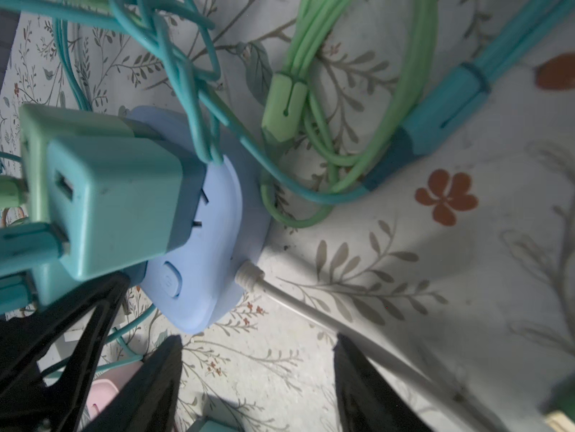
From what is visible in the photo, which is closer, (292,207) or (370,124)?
(370,124)

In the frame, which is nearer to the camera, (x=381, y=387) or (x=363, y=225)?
(x=381, y=387)

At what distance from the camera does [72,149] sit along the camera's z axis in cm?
6.2

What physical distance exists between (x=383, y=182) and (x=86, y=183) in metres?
0.10

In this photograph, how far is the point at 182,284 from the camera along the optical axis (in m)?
0.12

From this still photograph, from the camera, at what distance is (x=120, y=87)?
0.553ft

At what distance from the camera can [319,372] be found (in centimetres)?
12.3

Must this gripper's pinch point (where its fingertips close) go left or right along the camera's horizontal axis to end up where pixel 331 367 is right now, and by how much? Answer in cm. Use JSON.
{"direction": "right", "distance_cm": 3.3}

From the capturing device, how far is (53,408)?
10.1 centimetres

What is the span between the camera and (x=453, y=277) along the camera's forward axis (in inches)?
3.60

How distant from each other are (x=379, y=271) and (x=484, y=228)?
0.117 feet

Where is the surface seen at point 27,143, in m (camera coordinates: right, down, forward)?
(-0.087, -0.023, 0.070)

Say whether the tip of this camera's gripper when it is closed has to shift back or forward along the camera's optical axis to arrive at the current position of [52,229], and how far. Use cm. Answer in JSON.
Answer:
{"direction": "back", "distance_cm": 2.7}

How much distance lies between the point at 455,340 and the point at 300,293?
0.06 metres

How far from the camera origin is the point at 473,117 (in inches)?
3.25

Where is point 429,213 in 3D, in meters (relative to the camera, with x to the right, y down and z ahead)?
(0.049, -0.001, 0.092)

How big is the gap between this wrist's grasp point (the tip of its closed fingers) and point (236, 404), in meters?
0.09

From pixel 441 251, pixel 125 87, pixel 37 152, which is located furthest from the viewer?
pixel 125 87

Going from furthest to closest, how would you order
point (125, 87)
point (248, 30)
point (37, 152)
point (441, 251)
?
point (125, 87)
point (248, 30)
point (441, 251)
point (37, 152)

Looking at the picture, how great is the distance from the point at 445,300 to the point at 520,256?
0.080 feet

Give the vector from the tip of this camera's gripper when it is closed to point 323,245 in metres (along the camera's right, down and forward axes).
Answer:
(0.028, -0.036, 0.018)

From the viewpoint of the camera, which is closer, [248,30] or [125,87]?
[248,30]

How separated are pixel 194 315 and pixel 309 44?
0.12 m

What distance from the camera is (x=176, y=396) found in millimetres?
86

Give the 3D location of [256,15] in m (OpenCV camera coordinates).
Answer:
(-0.015, -0.088, 0.110)

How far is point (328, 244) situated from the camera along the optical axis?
0.363 feet

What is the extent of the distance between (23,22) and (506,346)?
47.6cm
